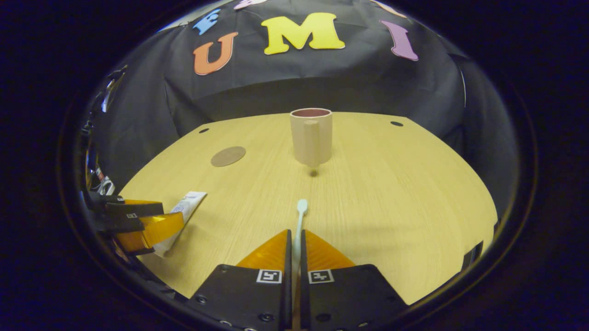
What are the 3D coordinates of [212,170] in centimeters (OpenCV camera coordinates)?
(-19.3, 0.1, 29.9)

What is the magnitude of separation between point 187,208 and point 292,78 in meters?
0.620

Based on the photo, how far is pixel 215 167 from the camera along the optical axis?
0.308 metres

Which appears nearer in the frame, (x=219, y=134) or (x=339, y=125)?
(x=339, y=125)

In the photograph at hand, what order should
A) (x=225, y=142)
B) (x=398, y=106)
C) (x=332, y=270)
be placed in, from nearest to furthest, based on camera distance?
1. (x=332, y=270)
2. (x=225, y=142)
3. (x=398, y=106)

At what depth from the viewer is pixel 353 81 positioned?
18.25 inches

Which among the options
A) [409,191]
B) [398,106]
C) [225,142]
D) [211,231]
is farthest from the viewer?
[398,106]

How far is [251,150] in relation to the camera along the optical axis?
0.355m

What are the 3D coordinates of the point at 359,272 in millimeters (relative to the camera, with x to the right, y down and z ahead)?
(37, 69, 61)

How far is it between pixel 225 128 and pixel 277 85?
1.005 feet

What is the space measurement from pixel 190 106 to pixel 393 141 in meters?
1.007

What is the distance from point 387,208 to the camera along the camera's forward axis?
0.180 metres

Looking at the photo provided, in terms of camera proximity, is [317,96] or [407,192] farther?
[317,96]

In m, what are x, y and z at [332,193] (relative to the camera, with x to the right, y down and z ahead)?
(0.055, 0.041, 0.218)

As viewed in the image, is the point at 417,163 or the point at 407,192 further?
the point at 417,163

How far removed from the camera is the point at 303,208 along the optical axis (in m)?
0.190

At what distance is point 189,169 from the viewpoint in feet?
1.022

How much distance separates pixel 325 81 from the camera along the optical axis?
1.610 feet

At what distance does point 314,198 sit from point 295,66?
598 millimetres

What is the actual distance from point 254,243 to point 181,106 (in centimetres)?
99.2

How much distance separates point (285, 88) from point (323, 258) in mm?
653

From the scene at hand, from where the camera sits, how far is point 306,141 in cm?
22.1

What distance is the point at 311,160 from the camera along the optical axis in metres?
0.236
